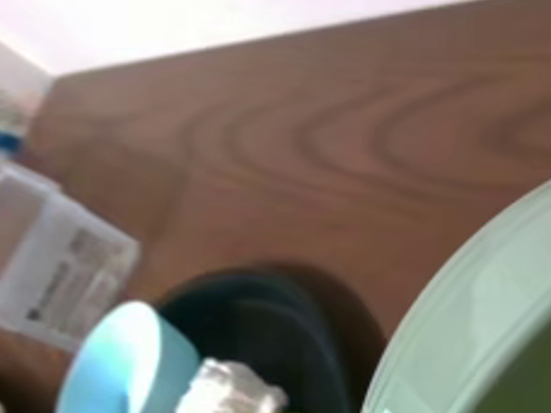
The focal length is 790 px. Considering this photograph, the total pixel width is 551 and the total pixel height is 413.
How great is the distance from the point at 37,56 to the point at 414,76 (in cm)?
78.4

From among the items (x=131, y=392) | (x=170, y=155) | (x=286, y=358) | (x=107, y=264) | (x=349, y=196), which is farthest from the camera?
(x=170, y=155)

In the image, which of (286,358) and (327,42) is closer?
(286,358)

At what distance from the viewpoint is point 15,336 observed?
0.84 meters

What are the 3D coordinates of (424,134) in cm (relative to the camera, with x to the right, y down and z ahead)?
(9.5, -4.5, 49.9)

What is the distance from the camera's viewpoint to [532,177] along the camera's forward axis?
409mm

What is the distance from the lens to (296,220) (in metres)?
0.56

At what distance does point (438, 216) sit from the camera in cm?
45.1

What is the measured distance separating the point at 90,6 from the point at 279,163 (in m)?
0.38

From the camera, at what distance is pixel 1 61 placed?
1.20 m

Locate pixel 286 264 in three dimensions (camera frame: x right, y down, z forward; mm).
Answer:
(9, 41, 541)

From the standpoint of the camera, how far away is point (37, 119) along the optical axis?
118.8cm

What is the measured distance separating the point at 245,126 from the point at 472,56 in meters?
0.24

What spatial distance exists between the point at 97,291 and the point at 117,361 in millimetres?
116

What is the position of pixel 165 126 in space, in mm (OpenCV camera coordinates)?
(-108, -78, 817)

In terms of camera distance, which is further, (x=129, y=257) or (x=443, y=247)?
(x=129, y=257)

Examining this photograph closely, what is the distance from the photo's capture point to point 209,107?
2.506 ft

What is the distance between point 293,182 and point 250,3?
0.623 ft

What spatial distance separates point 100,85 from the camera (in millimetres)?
1050

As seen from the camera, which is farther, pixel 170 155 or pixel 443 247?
pixel 170 155

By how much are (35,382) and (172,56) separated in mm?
383

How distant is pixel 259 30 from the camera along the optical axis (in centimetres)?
73.8

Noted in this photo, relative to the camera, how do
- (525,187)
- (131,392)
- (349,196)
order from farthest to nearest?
1. (131,392)
2. (349,196)
3. (525,187)
